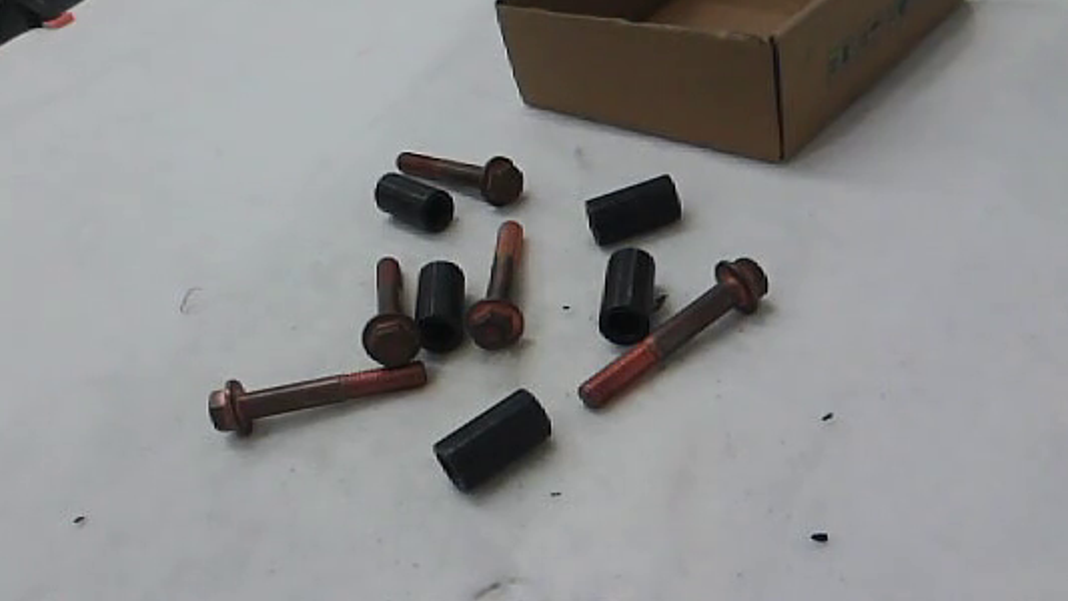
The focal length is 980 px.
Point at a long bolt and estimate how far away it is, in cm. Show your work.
Pixel: (742, 281)
Edge pixels: (598, 408), (760, 266)
Size in the image = √((760 - 598)² + (408 - 266)²) = 215 px
Physical size ≈ 7.3 cm
Depth = focal length · physical size / size in the image = 980 · 7.3 / 215 = 33.3 cm
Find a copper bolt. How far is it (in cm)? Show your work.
Pixel: (233, 405)
Edge pixels: (209, 410), (396, 392)
Size in the image = √((396 - 209)² + (410 - 392)²) = 188 px
Physical size ≈ 6.4 cm
Depth = focal length · physical size / size in the image = 980 · 6.4 / 188 = 33.4 cm
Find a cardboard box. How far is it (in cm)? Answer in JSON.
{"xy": [724, 65], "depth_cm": 38.2}
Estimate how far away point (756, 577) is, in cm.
26.4
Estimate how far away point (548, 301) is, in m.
0.368
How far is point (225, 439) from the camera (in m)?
0.350
